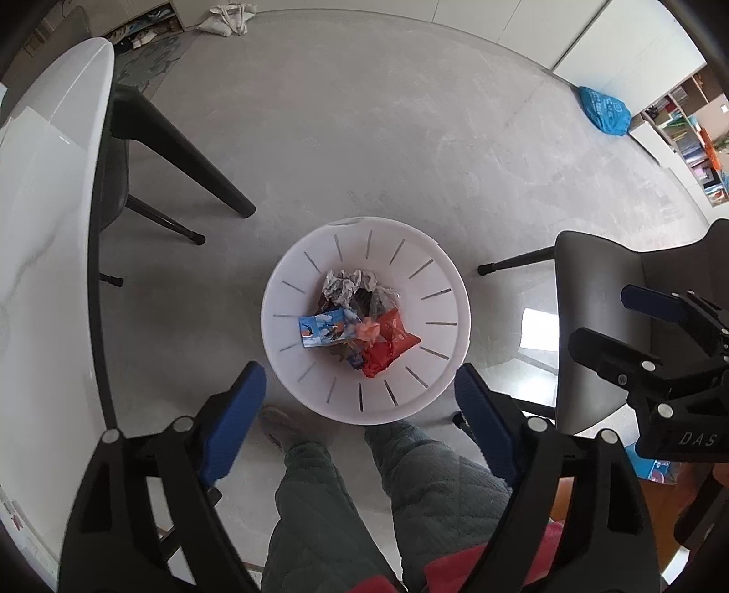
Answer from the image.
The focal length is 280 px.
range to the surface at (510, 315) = 89.3 cm
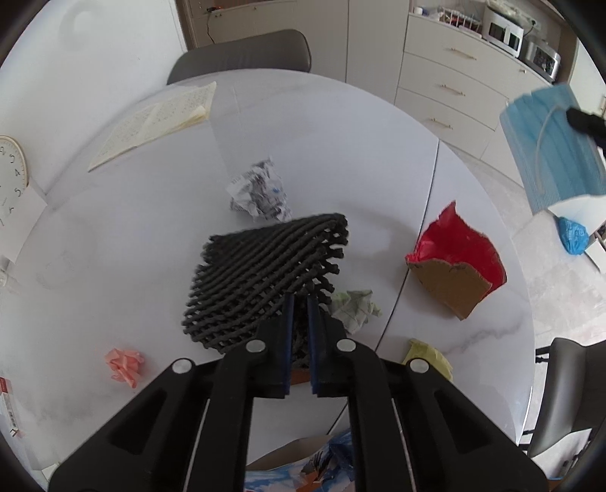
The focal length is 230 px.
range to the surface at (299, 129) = 31.0 cm
